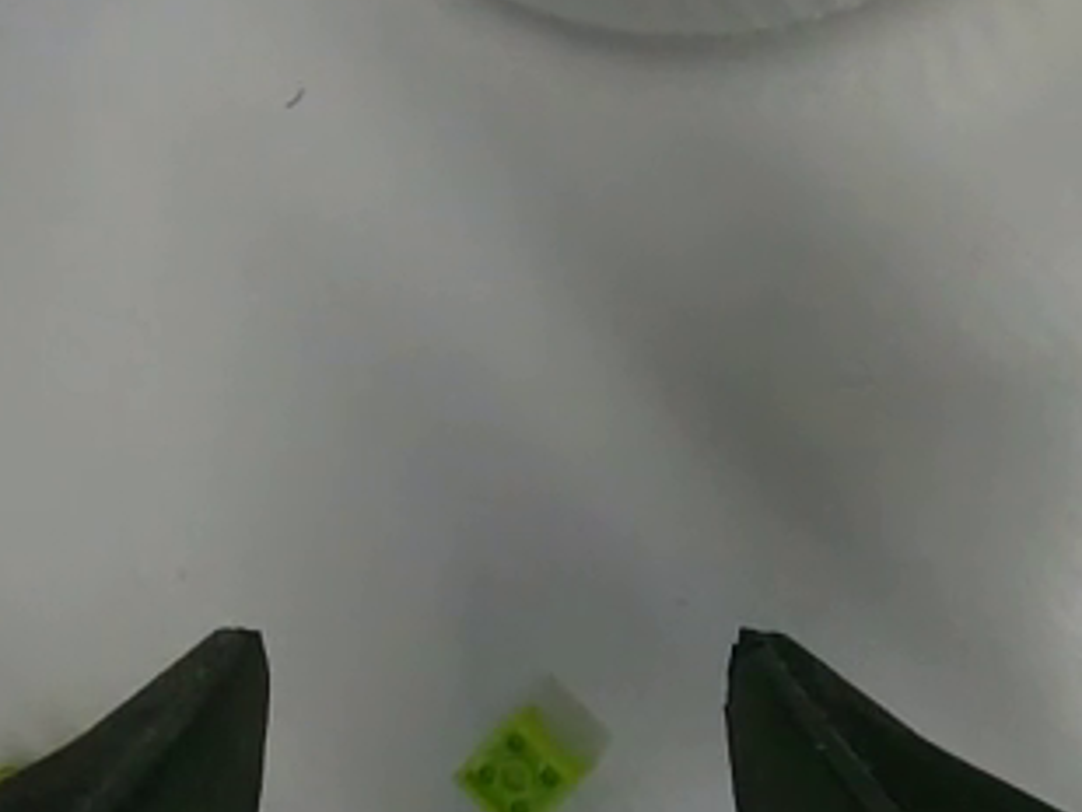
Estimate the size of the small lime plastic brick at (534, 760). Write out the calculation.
Real size ≈ 2.3 cm
Opposite edges: (484, 810), (579, 716)
Size in pixels = √((579 - 484)² + (810 - 716)²) = 134 px
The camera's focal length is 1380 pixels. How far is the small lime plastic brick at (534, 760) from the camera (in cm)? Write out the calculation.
Depth = focal length × real size / size in pixels = 1380 × 2.3 / 134 = 23.7 cm
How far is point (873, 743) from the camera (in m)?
0.11
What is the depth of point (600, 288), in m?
0.24
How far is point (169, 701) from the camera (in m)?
0.12
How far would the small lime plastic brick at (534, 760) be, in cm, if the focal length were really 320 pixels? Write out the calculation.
Depth = focal length × real size / size in pixels = 320 × 2.3 / 134 = 5.5 cm
